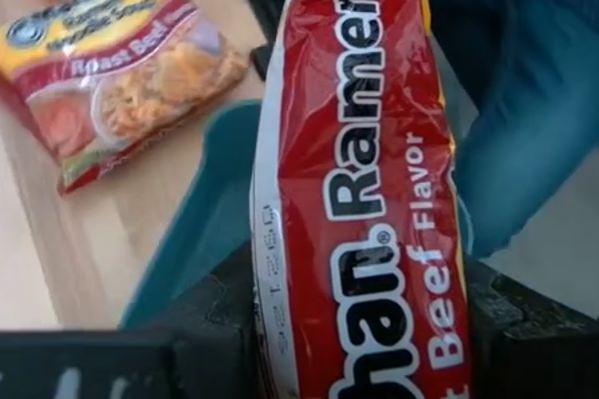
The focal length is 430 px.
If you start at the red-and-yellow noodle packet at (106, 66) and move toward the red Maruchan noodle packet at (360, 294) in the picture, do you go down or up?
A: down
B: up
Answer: A
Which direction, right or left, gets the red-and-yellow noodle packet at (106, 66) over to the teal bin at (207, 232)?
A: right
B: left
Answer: A
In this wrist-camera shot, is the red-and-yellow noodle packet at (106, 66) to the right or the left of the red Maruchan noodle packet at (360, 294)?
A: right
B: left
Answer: B
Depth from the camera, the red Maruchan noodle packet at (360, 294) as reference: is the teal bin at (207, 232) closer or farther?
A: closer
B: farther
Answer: B
